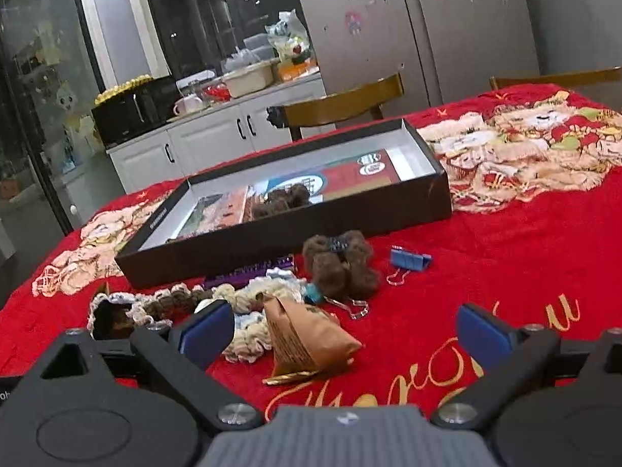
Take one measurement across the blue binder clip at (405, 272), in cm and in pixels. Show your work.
Actual span ≈ 2.2 cm
Opposite edges: (403, 284), (411, 252)
Span in the image = √((411 − 403)² + (284 − 252)²) = 33 px
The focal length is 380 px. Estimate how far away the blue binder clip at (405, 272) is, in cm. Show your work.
Depth = focal length × actual span / span in the image = 380 × 2.2 / 33 = 25.3 cm
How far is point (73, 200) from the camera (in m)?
1.773
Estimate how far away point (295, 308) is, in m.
0.190
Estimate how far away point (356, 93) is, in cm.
117.5
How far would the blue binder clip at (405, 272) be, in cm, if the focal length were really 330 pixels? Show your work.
Depth = focal length × actual span / span in the image = 330 × 2.2 / 33 = 22.0 cm
